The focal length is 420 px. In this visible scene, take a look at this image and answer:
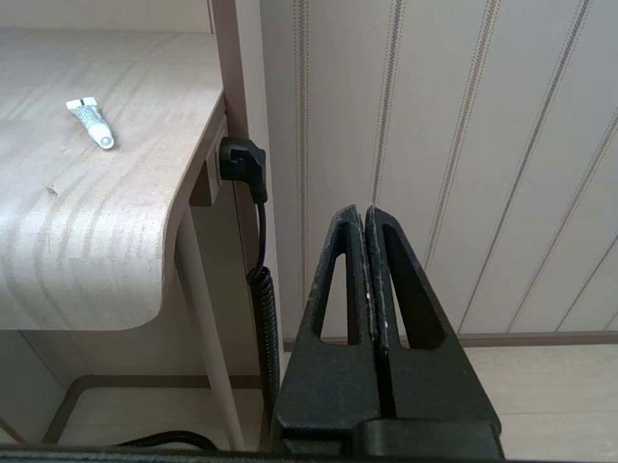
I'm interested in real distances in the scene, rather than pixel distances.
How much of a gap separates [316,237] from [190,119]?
1.662 feet

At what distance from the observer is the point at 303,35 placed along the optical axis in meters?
0.559

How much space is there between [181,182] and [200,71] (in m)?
0.194

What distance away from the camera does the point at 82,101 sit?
1.054 feet

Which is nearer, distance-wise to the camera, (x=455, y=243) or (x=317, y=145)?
(x=317, y=145)

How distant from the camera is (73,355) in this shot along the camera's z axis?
96.9 cm

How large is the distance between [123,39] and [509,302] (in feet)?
2.944

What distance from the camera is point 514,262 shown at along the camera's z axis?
2.791ft

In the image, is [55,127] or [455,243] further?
[455,243]

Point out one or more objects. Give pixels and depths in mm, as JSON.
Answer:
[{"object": "striped wall", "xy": [492, 161], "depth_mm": 694}]

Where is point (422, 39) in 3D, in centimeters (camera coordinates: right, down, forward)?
(15.7, -26.6, 56.5)

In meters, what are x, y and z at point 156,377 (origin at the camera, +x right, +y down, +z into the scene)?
(-0.371, 0.352, 1.026)

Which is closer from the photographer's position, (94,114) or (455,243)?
(94,114)

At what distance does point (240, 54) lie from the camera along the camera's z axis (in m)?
0.343

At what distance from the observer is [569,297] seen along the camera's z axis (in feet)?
3.025

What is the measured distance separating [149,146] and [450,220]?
622 millimetres

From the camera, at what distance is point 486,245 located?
0.822m

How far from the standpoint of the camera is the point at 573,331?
3.309ft
